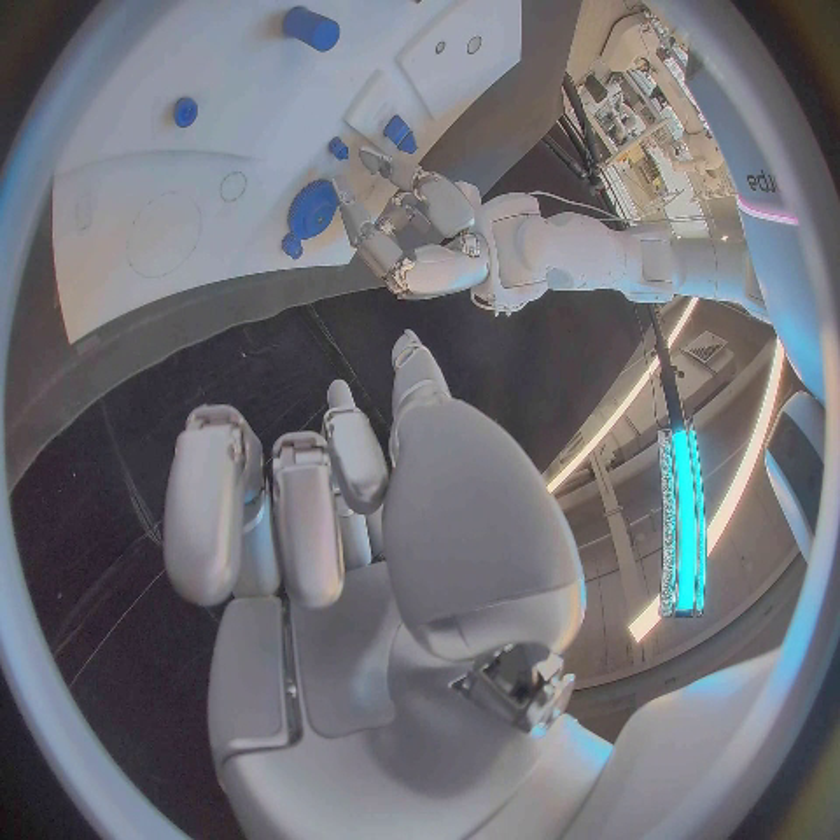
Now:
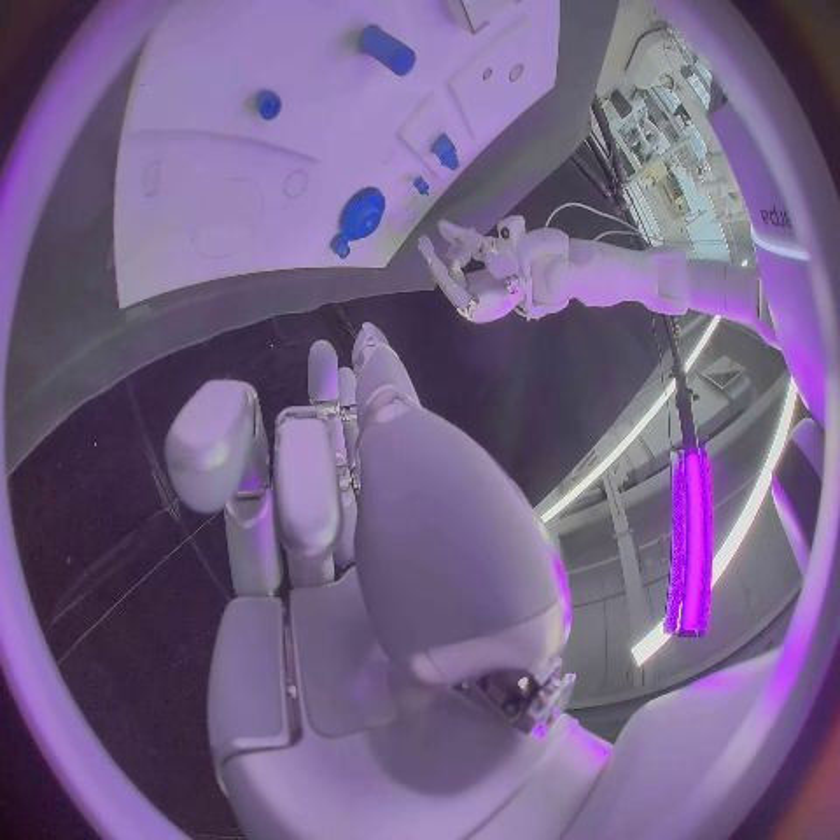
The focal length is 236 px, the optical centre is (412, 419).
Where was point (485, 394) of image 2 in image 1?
[465, 385]
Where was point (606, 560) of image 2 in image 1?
[598, 539]
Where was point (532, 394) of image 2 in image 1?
[514, 381]
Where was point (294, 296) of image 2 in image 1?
[251, 304]
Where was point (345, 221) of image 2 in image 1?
[294, 219]
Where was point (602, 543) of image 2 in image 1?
[594, 522]
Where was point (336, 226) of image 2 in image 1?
[285, 225]
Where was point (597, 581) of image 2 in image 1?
[591, 561]
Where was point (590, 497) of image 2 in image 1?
[579, 478]
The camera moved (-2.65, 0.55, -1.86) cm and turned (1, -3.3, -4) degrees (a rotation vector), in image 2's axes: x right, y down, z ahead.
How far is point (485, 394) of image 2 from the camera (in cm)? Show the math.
In image 1: (465, 385)
Lens distortion: small
Corrected for the turn = (465, 385) rotated by (-1, 3.3, 4) degrees = (481, 393)
Shift in x = 481 - 485 = -4 px, too small to triangulate
Depth: about 93.8 cm
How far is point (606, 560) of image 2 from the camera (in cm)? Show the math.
In image 1: (598, 539)
Lens distortion: too large to triangulate
Depth: about 176.8 cm
